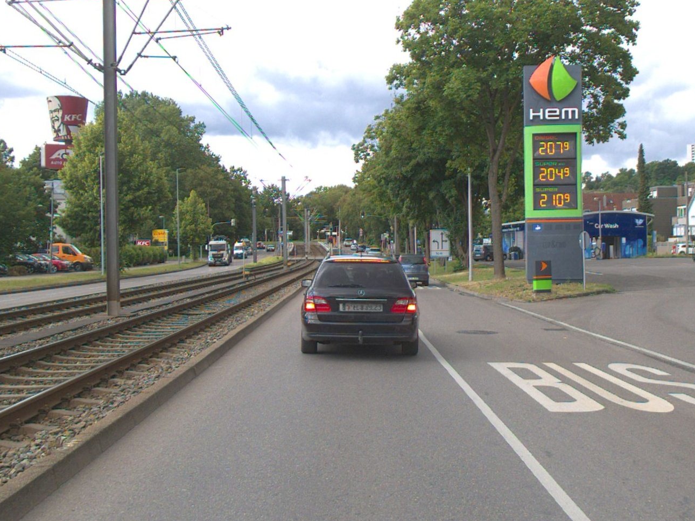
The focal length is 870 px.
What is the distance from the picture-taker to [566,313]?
2218 cm

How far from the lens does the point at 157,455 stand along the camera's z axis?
21.6 ft

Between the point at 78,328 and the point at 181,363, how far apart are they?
5.94 metres

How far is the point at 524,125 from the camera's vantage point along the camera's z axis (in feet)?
121

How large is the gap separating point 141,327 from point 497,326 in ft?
24.5

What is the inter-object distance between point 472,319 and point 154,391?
12.8 metres

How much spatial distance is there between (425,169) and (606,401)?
136 feet

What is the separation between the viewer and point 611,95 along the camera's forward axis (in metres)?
34.3

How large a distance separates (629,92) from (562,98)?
6086mm

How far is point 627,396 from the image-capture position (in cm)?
942

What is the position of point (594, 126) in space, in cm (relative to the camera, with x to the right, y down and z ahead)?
(1052, -545, 3685)

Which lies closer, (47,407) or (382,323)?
(47,407)

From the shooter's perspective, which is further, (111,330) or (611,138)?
(611,138)

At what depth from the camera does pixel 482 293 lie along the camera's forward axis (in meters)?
31.1

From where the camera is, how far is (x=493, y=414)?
8.23 metres

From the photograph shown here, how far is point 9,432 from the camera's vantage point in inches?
278

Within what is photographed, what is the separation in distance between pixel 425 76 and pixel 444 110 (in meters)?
1.59

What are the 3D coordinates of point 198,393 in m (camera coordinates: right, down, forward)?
(-1.58, 1.35, 9.25)

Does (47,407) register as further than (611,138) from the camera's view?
No

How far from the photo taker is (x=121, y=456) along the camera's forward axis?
21.2 ft

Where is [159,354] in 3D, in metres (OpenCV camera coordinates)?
(-2.66, 1.26, 12.37)

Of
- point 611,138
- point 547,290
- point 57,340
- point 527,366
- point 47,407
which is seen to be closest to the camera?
point 47,407

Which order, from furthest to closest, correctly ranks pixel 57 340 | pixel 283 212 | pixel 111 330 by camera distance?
1. pixel 283 212
2. pixel 111 330
3. pixel 57 340
